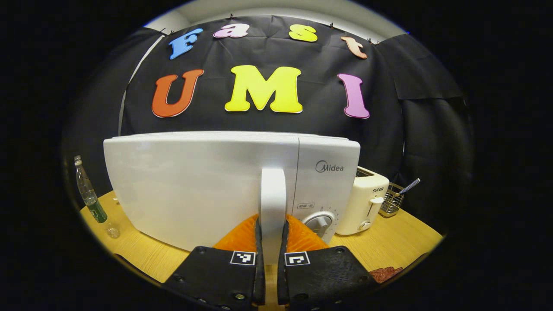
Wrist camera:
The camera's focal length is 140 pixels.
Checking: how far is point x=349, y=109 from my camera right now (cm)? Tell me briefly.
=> It's 55.8 cm away.
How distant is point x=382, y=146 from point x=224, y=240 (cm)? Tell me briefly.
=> Somewhere around 83.9 cm.
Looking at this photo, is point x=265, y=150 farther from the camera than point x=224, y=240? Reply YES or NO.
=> YES
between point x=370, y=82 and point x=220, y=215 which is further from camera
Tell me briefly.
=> Point x=370, y=82 is further.
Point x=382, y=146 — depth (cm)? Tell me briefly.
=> Close to 60.0 cm.
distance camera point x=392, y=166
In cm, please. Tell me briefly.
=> 62.0 cm or so.
